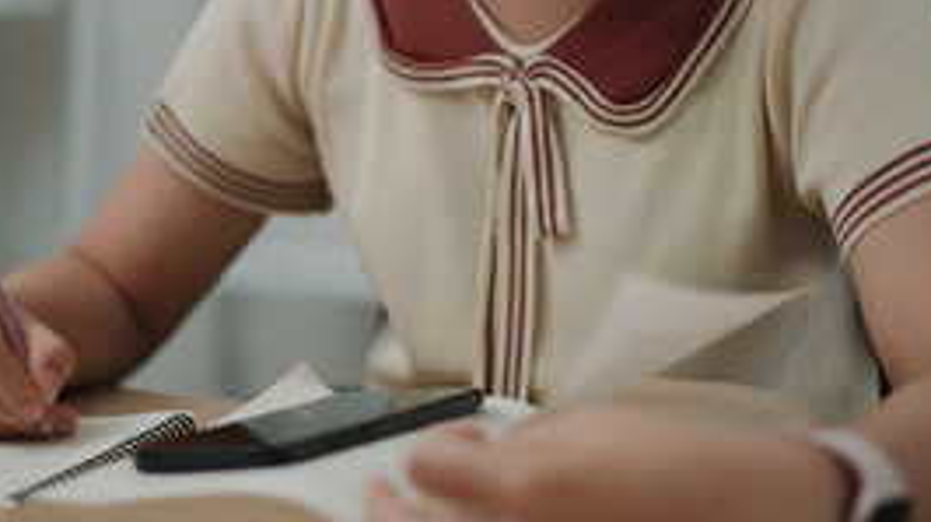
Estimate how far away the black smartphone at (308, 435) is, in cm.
78.6
